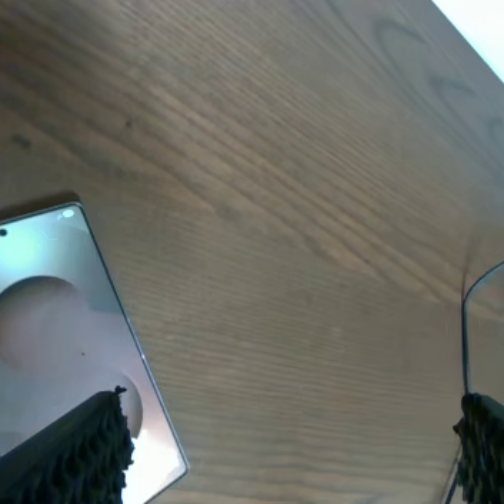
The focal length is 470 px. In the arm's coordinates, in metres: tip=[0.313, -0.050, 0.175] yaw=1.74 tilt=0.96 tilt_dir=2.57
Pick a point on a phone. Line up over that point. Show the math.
Phone: pixel (9, 279)
Going straight down, the gripper lands at: (44, 375)
Gap right in the picture ≈ -0.021 m
Gap up in the picture ≈ 0.044 m
Picture right, in the arm's axes = (cos(yaw), sin(yaw)) = (cos(1.74), sin(1.74)) = (-0.168, 0.986)
Picture up, in the arm's axes = (-sin(yaw), cos(yaw)) = (-0.986, -0.168)
Move = gap right × picture right + gap up × picture up = -0.021 × (-0.168, 0.986) + 0.044 × (-0.986, -0.168) = (-0.040, -0.028) m
New position = tip + move = (0.313, -0.050) + (-0.040, -0.028) = (0.273, -0.078) m
Distance to move = √((-0.040)² + (-0.028)²) = 0.049 m
Lined up already (within 0.02 m)? 0.049 ≥ 0.02, so no
